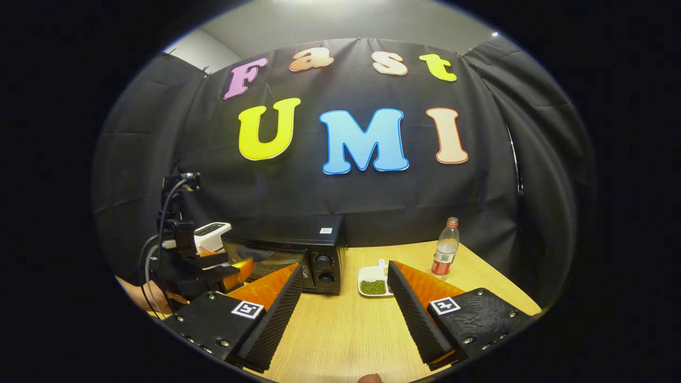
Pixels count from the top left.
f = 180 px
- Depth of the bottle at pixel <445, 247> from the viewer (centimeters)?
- Around 37.2 centimeters.
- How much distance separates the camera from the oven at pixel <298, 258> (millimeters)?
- Around 362 millimeters.
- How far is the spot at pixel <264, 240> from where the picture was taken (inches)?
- Around 14.6 inches.
